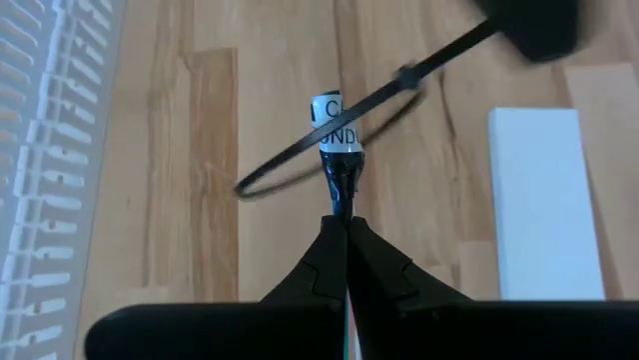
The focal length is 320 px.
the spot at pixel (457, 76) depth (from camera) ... 21.9 cm.
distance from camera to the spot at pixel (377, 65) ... 22.4 cm.
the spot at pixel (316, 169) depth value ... 20.9 cm.
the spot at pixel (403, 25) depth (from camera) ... 23.0 cm.
